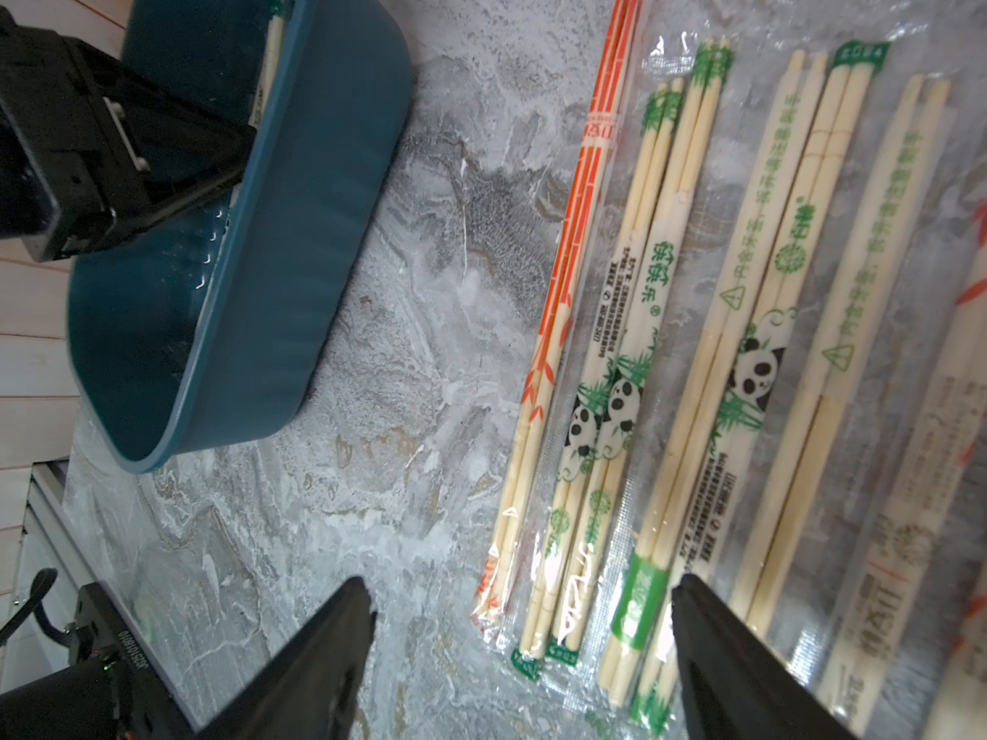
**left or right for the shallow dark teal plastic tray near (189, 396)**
Left.

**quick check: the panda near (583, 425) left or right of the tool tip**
Right.

